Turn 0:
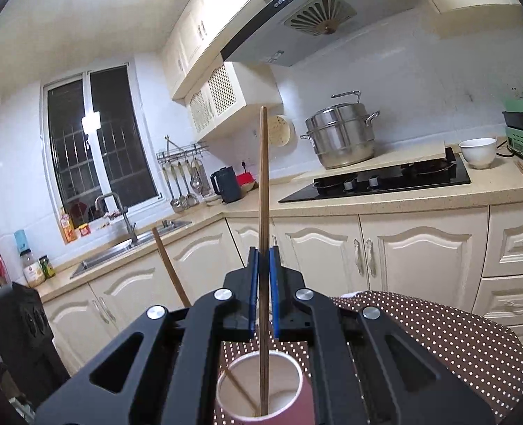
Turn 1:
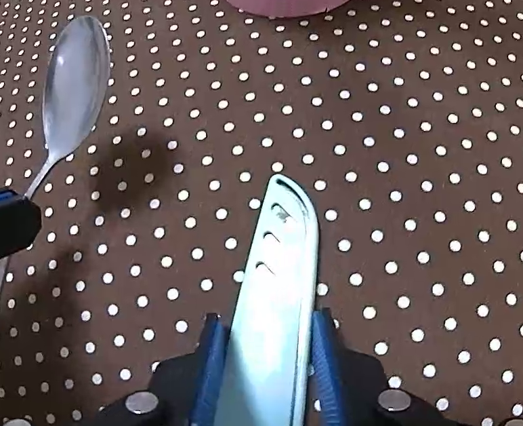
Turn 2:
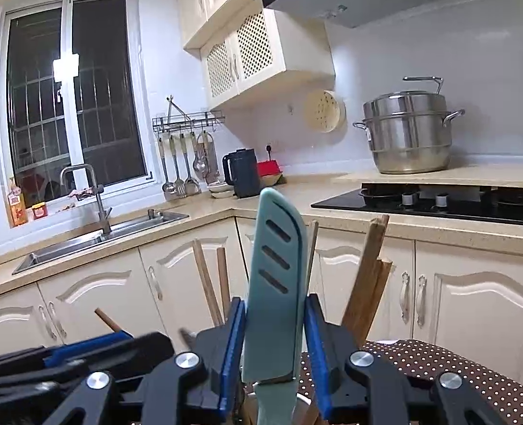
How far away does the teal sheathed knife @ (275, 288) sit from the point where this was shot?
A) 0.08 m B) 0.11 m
B) 0.11 m
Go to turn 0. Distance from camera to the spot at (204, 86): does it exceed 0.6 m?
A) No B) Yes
B) Yes
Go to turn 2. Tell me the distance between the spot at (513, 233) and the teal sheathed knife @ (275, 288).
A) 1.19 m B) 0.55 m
B) 0.55 m
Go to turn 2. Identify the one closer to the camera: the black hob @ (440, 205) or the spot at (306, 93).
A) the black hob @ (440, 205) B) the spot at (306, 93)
A) the black hob @ (440, 205)
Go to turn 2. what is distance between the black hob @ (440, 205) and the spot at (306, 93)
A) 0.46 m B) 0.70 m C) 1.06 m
C) 1.06 m
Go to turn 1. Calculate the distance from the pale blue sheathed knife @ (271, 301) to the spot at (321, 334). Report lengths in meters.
0.03 m
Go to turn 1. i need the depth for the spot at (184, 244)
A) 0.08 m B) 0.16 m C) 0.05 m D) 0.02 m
B) 0.16 m
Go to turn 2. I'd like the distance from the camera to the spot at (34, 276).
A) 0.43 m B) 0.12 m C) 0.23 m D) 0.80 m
D) 0.80 m
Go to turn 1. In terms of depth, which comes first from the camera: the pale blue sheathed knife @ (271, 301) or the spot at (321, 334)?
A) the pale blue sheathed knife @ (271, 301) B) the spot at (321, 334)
B) the spot at (321, 334)
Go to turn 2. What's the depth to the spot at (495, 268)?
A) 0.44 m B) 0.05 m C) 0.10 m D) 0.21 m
A) 0.44 m
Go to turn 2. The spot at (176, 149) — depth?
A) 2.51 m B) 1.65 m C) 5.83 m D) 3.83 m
B) 1.65 m
